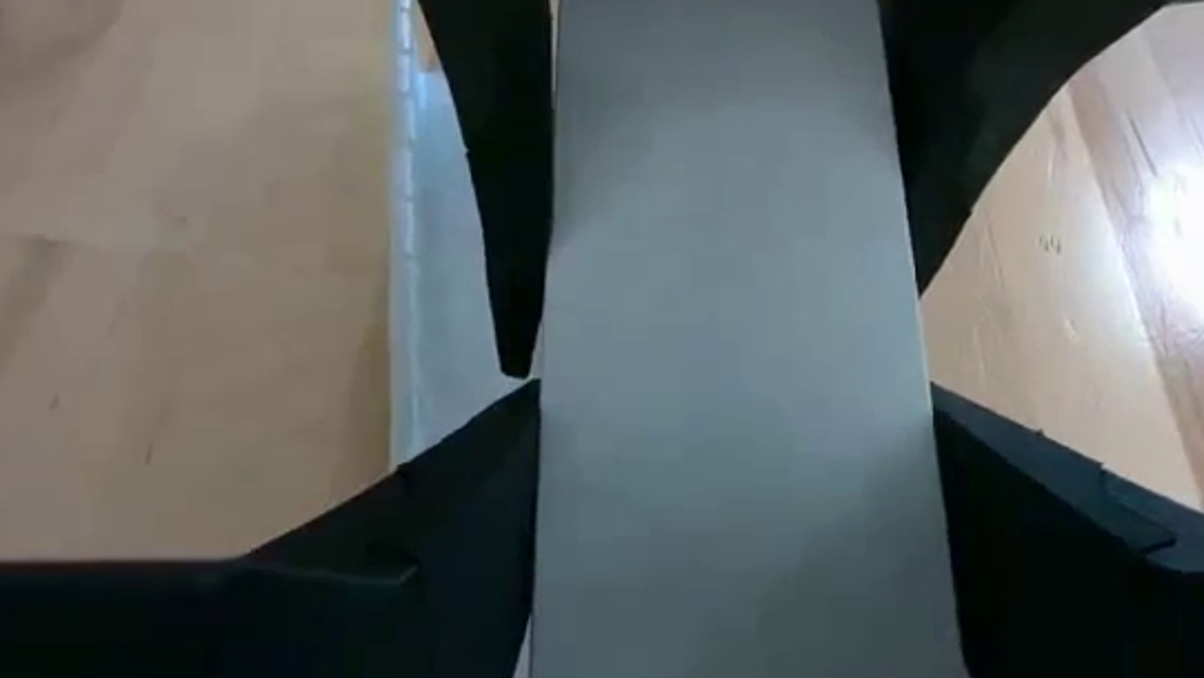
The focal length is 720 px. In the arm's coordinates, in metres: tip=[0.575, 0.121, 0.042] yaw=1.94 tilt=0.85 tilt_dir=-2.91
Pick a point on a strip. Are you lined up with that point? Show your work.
Strip: pixel (729, 274)
Going straight down, the gripper lands at: (752, 420)
Error right in the picture ~ -0.008 m
Error up in the picture ~ 0.010 m
Picture right, in the arm's axes = (cos(yaw), sin(yaw)) = (cos(1.94), sin(1.94)) = (-0.361, 0.933)
Picture up, in the arm's axes = (-sin(yaw), cos(yaw)) = (-0.933, -0.361)
Move = error right * picture right + error up * picture up = -0.008 * (-0.361, 0.933) + 0.010 * (-0.933, -0.361) = (-0.006, -0.011) m
Target = tip + move = (0.575, 0.121) + (-0.006, -0.011) = (0.569, 0.110) m
Length of the move = sqrt((-0.006)**2 + (-0.011)**2) = 0.013 m
Lined up (within 0.02 m)? 0.013 < 0.02, so yes
